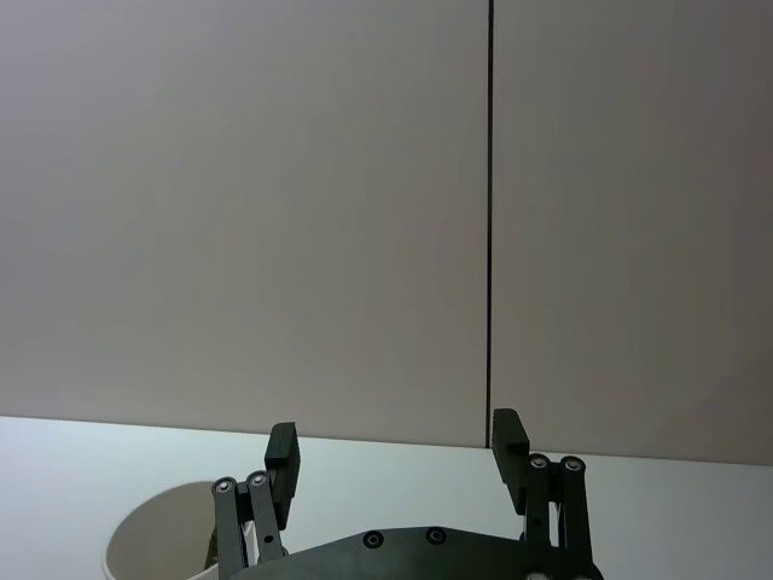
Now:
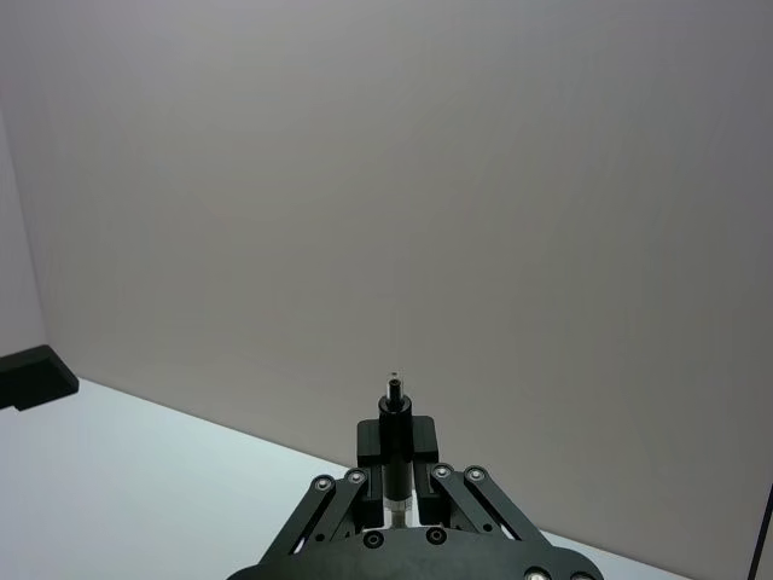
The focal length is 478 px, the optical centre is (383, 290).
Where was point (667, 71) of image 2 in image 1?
[354, 48]
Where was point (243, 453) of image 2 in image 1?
[69, 437]
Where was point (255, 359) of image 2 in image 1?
[67, 345]
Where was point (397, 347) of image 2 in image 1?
[197, 307]
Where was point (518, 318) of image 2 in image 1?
[288, 263]
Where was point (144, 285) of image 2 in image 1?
out of view
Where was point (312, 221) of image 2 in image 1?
[94, 202]
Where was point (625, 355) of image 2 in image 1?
[372, 280]
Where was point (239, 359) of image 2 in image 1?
[51, 348]
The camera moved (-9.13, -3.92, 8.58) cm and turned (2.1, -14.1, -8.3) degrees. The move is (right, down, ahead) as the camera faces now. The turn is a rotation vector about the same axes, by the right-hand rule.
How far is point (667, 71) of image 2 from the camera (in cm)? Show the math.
Same point in image 1: (354, 48)
Lens distortion: small
Corrected for the turn = (354, 48) rotated by (-2.1, 14.1, 8.3) degrees = (506, 71)
Parallax in x = 506 - 667 = -161 px
Pixels from centre = 506 - 383 = 123 px
Depth = (focal length * move right - pixels from centre * move ahead) / parallax = (478 * (-9.13) - 123 * 8.58) / (-161) = (-4364.14 - 1055.34) / (-161) = -5419.48 / (-161) = 33.7 cm
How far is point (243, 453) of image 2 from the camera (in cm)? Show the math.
Same point in image 1: (69, 437)
Lens distortion: small
Corrected for the turn = (69, 437) rotated by (-2.1, 14.1, 8.3) degrees = (198, 403)
Parallax in y = 403 - 453 = -50 px
Pixels from centre = 403 - 290 = 113 px
Depth = (focal length * move down - pixels from centre * move ahead) / parallax = (478 * (-3.92) - 113 * 8.58) / (-50) = (-1873.76 - 969.54) / (-50) = -2843.3 / (-50) = 56.9 cm
